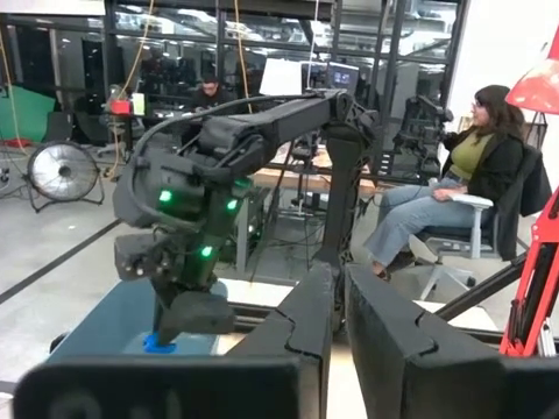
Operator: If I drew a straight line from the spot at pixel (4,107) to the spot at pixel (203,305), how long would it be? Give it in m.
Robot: The distance is about 4.81 m.
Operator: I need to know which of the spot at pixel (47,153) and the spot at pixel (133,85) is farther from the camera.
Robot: The spot at pixel (133,85).
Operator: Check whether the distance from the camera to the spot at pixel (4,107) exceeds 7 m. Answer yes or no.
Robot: no
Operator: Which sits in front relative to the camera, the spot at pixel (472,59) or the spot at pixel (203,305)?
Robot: The spot at pixel (203,305) is closer to the camera.
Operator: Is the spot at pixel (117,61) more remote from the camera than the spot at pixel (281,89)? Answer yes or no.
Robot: yes
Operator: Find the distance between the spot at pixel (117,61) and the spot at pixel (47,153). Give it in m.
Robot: It's about 1.80 m.
